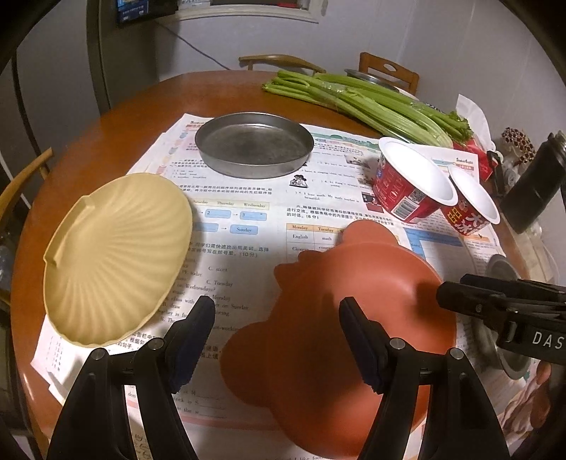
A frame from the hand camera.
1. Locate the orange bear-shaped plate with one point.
(x=336, y=293)
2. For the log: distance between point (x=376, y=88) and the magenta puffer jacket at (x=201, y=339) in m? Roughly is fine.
I can't spot any magenta puffer jacket.
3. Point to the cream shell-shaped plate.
(x=117, y=258)
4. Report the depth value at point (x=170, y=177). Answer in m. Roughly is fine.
0.20 m.
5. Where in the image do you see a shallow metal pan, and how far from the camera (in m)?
(x=253, y=145), 0.25 m
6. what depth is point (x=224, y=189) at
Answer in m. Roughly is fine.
0.20 m.
